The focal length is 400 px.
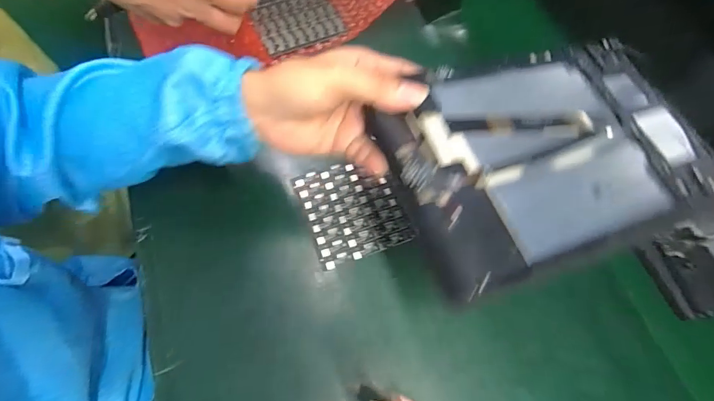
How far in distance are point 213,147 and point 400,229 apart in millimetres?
175

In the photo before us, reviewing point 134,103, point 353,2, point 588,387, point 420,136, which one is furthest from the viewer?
point 353,2

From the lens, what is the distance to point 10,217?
11.50 inches

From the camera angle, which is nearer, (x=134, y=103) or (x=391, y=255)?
(x=134, y=103)

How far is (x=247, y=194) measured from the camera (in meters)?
0.390

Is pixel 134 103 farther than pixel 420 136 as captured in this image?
Yes

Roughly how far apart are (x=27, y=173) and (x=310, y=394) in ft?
0.825

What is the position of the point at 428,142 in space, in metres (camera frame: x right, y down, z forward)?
(0.044, -0.036, 0.243)

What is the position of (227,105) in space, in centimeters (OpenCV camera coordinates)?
(-8.5, -6.3, 26.4)

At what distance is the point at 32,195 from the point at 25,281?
0.196 feet

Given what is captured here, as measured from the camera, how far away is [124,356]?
0.396 m

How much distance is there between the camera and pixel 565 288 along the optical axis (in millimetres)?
338

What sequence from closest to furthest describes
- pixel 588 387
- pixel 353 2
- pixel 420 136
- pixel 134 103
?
1. pixel 420 136
2. pixel 134 103
3. pixel 588 387
4. pixel 353 2

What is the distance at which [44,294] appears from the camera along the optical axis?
303 mm

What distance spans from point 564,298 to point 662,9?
69.8 centimetres

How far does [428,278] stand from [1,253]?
0.305 meters

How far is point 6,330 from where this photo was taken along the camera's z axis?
0.266 m

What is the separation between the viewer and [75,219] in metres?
0.587

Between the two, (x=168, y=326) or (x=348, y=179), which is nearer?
(x=168, y=326)

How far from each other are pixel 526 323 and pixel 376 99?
0.226m

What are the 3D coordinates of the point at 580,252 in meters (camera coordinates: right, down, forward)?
(0.130, 0.030, 0.229)

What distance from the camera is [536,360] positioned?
32.0 cm

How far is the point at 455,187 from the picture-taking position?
0.232m
